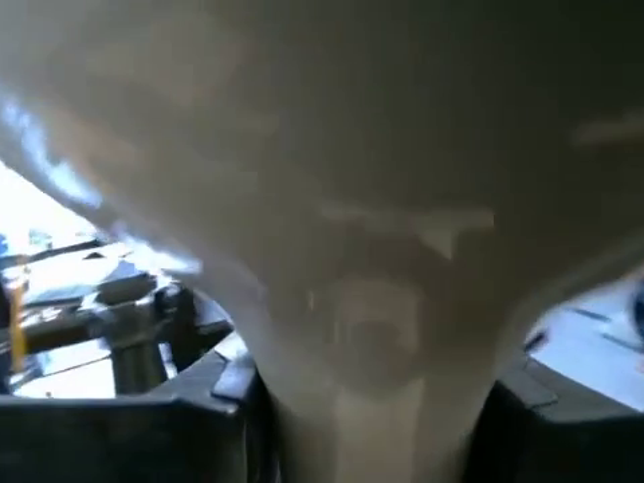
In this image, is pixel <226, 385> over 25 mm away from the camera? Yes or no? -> Yes.
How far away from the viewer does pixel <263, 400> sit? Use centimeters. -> Approximately 7.2 cm.
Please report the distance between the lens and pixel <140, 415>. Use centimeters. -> Approximately 3.5 cm.
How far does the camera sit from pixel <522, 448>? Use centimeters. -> Approximately 5.7 cm.
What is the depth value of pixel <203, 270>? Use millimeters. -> Approximately 65 mm.
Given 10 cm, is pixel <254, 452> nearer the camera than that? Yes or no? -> Yes.
